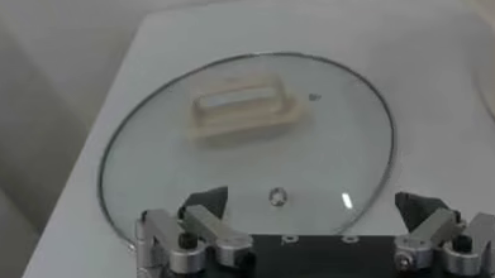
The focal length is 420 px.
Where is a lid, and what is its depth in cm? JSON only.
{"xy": [270, 125], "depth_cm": 40.7}
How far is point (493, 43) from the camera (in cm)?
37.2
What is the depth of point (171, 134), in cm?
41.5
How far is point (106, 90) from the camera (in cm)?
72.9
